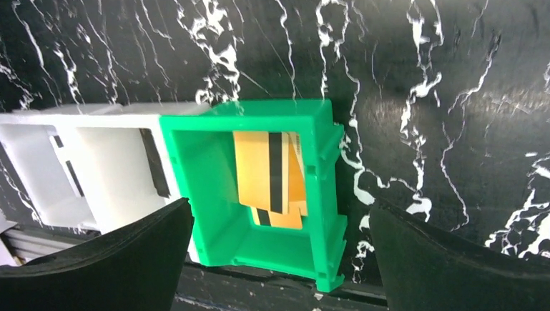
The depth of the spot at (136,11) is 30 cm.
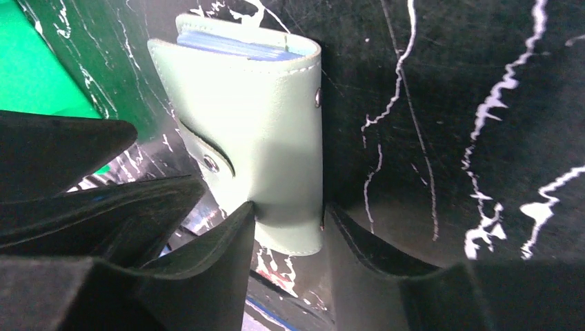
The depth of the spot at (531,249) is 10 cm.
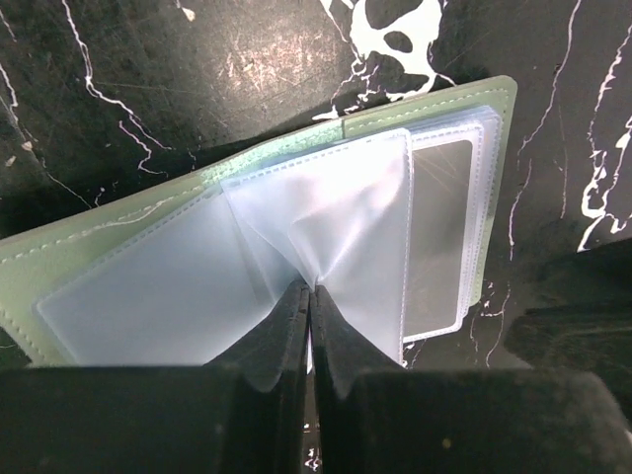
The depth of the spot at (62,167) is 10 cm.
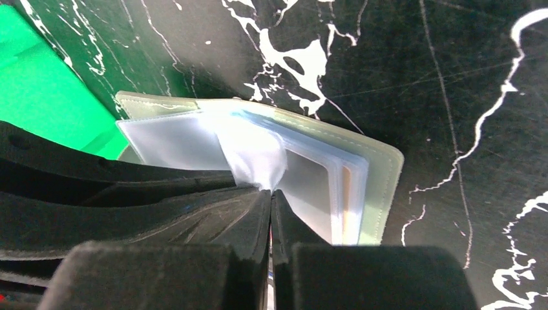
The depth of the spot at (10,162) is 10 cm.
